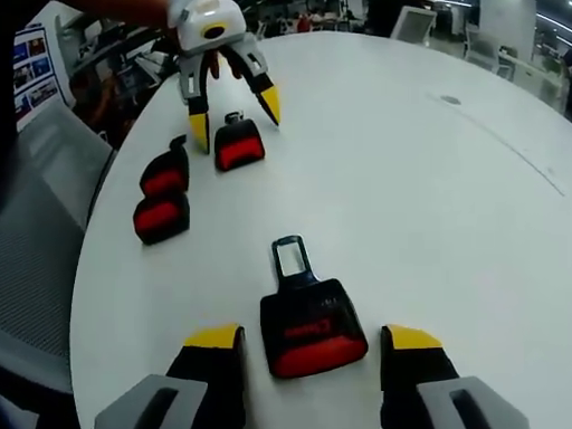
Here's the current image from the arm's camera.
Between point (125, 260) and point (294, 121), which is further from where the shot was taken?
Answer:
Point (294, 121).
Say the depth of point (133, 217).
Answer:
7.4 inches.
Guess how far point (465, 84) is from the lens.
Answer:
16.6 inches.
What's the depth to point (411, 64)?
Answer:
21.6 inches.
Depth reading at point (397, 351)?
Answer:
2.9 inches.
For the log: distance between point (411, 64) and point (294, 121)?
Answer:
21.7 inches.
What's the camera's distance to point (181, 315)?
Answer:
5.9 inches.
